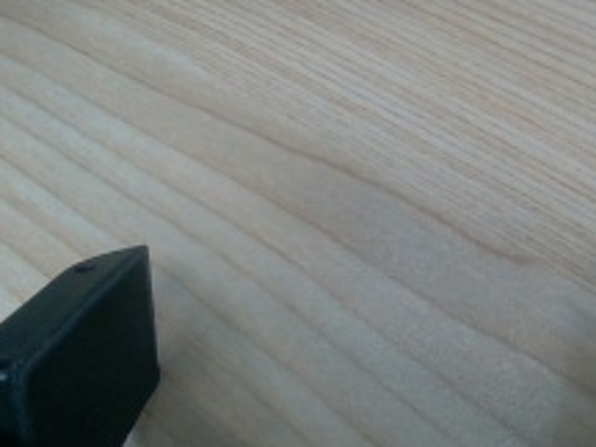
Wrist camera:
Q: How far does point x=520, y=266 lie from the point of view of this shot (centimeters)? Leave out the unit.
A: 10.7
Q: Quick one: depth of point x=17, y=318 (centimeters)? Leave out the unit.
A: 6.7
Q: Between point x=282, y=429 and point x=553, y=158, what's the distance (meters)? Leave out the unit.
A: 0.075
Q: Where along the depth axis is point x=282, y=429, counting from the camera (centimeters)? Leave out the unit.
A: 9.5
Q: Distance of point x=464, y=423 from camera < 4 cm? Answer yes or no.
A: no
